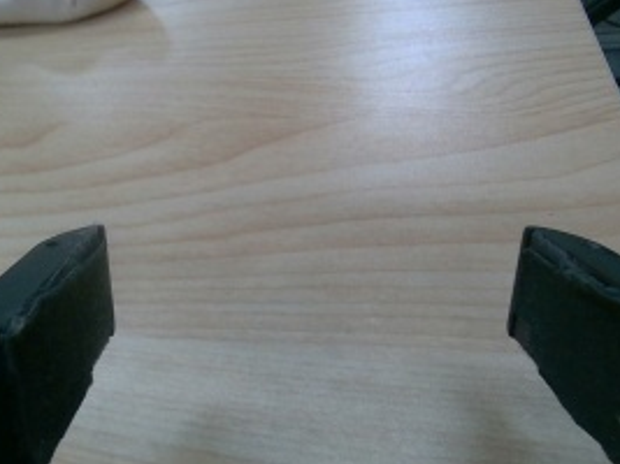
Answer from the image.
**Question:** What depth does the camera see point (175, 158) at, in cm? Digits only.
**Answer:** 17.1

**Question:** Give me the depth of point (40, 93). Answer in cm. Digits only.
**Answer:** 20.3

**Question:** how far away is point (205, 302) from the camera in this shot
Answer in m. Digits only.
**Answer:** 0.136

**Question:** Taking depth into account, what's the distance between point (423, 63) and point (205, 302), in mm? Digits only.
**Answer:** 121

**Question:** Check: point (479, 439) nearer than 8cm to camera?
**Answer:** no

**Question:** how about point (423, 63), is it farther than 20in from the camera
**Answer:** no

